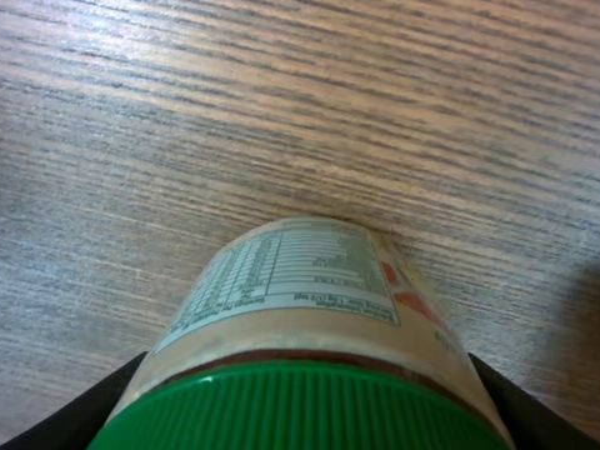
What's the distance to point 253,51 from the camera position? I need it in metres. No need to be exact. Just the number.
0.10
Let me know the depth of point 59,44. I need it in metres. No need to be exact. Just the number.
0.10
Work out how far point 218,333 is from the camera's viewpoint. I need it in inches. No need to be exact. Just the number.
3
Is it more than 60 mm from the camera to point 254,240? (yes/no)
Yes
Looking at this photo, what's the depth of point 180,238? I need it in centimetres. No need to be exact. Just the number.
11
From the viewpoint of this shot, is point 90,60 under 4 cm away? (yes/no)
No
